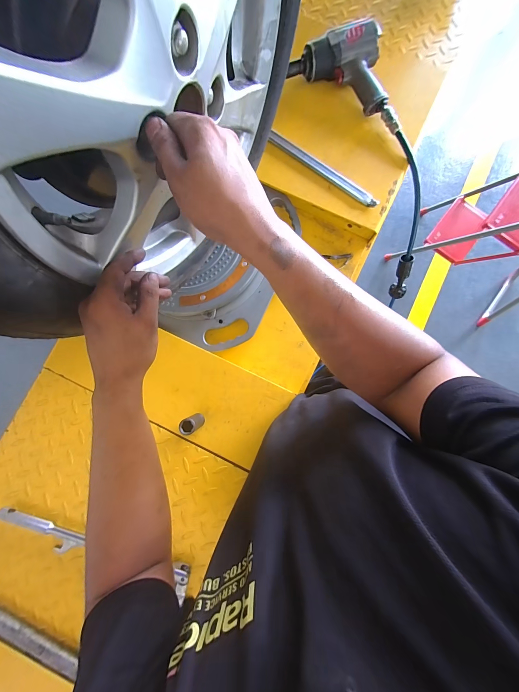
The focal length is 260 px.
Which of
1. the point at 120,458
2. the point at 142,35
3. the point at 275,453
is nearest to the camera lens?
the point at 142,35

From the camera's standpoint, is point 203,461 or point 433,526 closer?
point 433,526

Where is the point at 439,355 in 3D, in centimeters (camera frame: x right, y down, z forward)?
(17.9, 0.9, 26.3)

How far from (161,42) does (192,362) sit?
424mm

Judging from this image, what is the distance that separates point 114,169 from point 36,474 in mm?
552

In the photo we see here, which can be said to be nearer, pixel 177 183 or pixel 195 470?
pixel 177 183

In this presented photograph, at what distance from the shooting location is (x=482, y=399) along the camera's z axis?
0.664ft

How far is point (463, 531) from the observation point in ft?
0.470

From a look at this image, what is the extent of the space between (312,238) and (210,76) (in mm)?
380

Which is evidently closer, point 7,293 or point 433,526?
point 433,526

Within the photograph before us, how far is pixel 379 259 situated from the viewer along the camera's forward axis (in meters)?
1.423

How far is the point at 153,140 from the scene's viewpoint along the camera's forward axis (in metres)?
0.224

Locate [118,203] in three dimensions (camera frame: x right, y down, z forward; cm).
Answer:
(-14.5, -14.6, 27.1)

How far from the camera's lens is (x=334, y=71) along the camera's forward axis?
21.92 inches

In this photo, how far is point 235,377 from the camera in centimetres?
52.3

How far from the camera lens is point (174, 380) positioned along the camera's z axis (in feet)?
1.719

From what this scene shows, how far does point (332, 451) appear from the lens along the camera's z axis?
0.269m

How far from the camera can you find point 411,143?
1.907ft

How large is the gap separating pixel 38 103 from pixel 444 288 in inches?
66.32

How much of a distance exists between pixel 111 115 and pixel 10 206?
100 millimetres

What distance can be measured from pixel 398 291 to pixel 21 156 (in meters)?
0.829

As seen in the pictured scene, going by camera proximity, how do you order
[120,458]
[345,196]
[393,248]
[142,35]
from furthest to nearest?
[393,248] → [345,196] → [120,458] → [142,35]

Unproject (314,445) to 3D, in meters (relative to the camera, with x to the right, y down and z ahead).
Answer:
(0.063, 0.114, 0.303)
